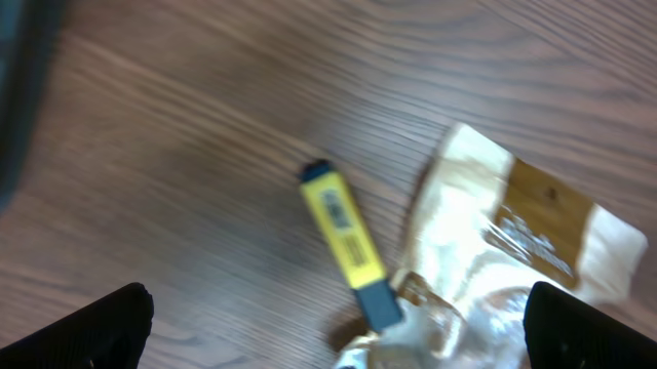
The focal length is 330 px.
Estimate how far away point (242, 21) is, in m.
0.20
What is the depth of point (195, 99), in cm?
21.2
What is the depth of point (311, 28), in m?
0.20
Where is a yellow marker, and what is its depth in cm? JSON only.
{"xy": [324, 189], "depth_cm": 20.7}
